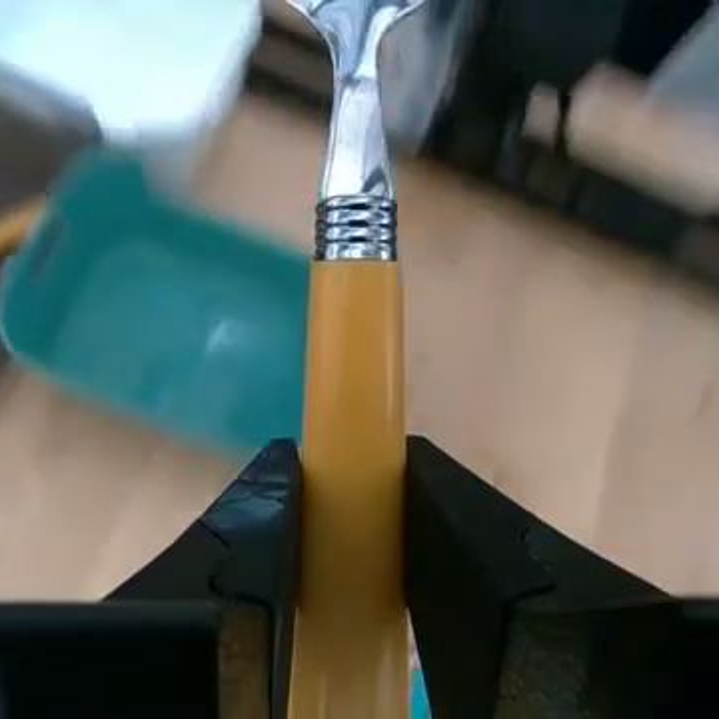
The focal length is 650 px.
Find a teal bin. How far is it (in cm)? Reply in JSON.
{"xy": [152, 300], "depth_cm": 42.9}
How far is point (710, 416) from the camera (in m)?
0.469
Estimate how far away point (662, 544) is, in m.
0.426
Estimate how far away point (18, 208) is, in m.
0.438
